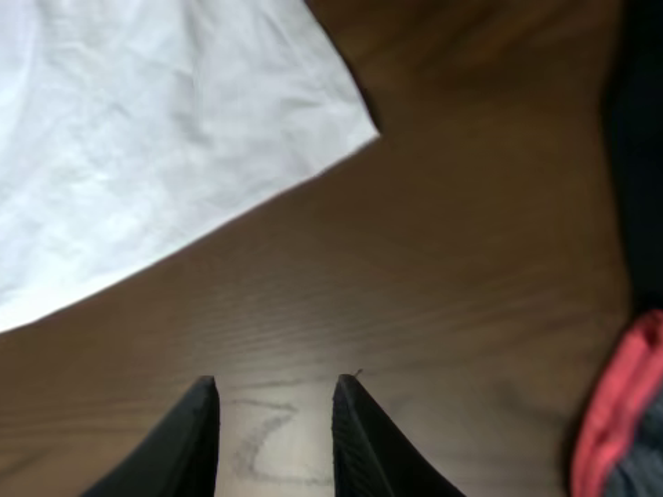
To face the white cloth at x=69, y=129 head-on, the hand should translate 142 millimetres to the left and 18 millimetres up.
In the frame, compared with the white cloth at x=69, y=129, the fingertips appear lower.
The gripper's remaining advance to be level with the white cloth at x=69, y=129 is 237 millimetres.
